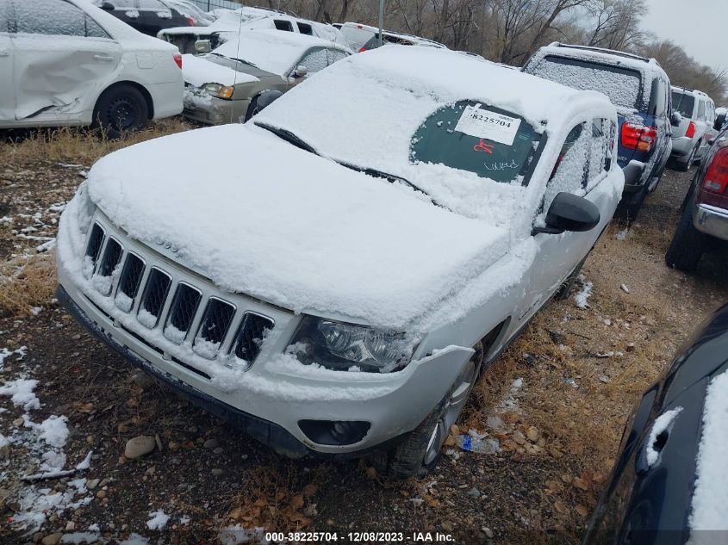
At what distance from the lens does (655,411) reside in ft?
6.09

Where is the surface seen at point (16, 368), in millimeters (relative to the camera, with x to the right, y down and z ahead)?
(-1770, 488, 2729)

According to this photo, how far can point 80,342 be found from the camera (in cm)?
298

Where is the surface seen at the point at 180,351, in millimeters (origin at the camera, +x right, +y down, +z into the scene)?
(-678, 293, 1979)

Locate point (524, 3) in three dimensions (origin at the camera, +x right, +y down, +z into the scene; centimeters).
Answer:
(852, -1434, 2847)

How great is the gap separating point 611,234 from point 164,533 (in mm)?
6049

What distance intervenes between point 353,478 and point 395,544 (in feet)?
1.15

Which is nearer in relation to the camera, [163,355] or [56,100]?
[163,355]

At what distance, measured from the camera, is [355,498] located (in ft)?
7.74

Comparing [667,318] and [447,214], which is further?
[667,318]

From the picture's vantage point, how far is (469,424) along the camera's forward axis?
292 centimetres

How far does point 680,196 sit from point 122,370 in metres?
9.59

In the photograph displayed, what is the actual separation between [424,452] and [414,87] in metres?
2.05

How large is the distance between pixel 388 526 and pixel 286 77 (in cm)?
701

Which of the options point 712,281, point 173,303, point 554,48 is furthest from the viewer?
point 554,48

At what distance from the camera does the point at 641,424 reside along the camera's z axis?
6.28 feet

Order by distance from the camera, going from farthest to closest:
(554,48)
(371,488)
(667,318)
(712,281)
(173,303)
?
(554,48) > (712,281) > (667,318) > (371,488) > (173,303)

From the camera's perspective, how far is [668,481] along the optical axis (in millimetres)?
1384

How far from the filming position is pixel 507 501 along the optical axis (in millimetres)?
2488

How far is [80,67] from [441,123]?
4299mm

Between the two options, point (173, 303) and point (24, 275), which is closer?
point (173, 303)

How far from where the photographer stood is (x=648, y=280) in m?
5.43

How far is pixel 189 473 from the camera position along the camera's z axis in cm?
234
